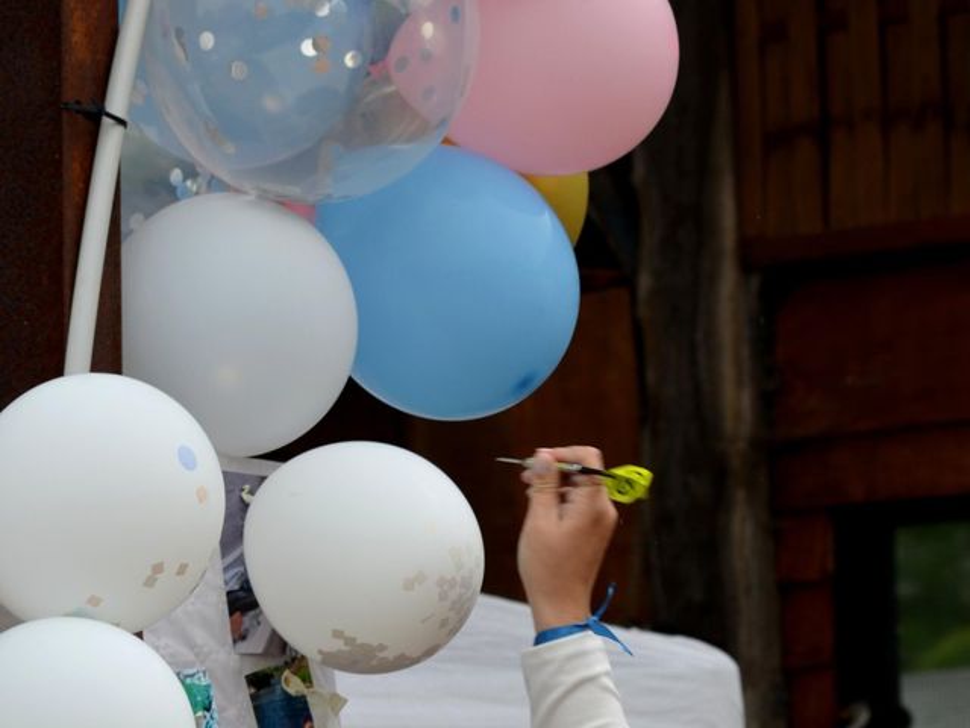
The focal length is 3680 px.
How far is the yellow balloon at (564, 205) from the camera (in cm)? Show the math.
Opposite edges: (526, 175), (576, 244)
True span ~ 10.3 cm
Apparent span = sqrt((576 - 526)**2 + (244 - 175)**2) = 85 px
Distance = focal length * true span / apparent span = 3680 * 10.3 / 85 = 445.9 cm
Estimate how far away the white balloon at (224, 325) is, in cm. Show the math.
Opposite edges: (239, 193), (239, 457)
True span ~ 27.4 cm
Apparent span = 457 - 193 = 264 px
Distance = focal length * true span / apparent span = 3680 * 27.4 / 264 = 381.9 cm
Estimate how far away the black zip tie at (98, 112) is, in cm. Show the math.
Opposite edges: (60, 106), (126, 120)
True span ~ 6.9 cm
Apparent span = sqrt((126 - 60)**2 + (120 - 106)**2) = 67 px
Distance = focal length * true span / apparent span = 3680 * 6.9 / 67 = 379.0 cm
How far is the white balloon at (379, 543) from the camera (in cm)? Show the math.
Opposite edges: (243, 557), (484, 557)
True span ~ 24.6 cm
Apparent span = 484 - 243 = 241 px
Distance = focal length * true span / apparent span = 3680 * 24.6 / 241 = 375.6 cm
